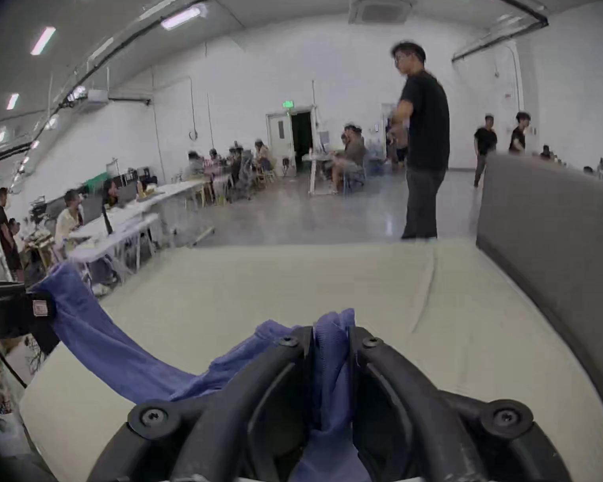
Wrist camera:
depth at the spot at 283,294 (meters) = 0.87
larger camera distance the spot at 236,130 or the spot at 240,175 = spot at 236,130
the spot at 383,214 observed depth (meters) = 3.06
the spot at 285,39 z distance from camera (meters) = 5.02
